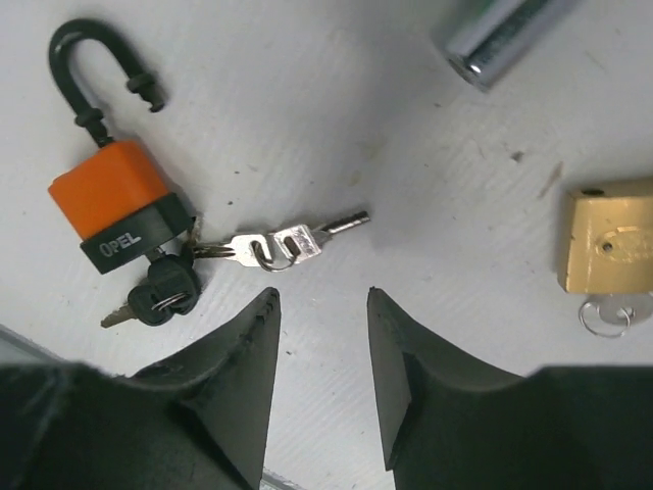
[request] Is it true or false that the key @ <300, 242> lies on the side of the brass padlock opposite the left? Answer in JSON.
[reply] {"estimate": "false"}
[request] In a horizontally flipped, selfie-style version of this photo, is the brass padlock on the right or left? Answer in JSON.
[reply] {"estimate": "left"}
